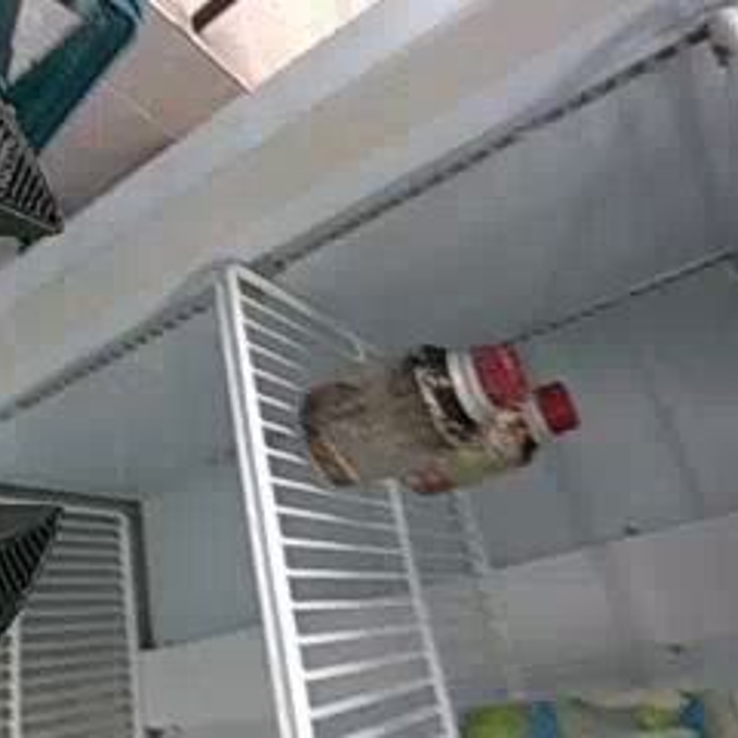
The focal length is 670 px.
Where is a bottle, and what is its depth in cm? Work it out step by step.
Location: (435, 422)
Opposite edges: (316, 460), (528, 386)
Size in pixels = √((528 - 316)² + (460 - 386)²) = 225 px
Real size ≈ 12.6 cm
Depth = focal length × real size / size in pixels = 670 × 12.6 / 225 = 37.5 cm
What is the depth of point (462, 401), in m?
0.36
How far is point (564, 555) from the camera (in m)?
0.57
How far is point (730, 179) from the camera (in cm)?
44.4
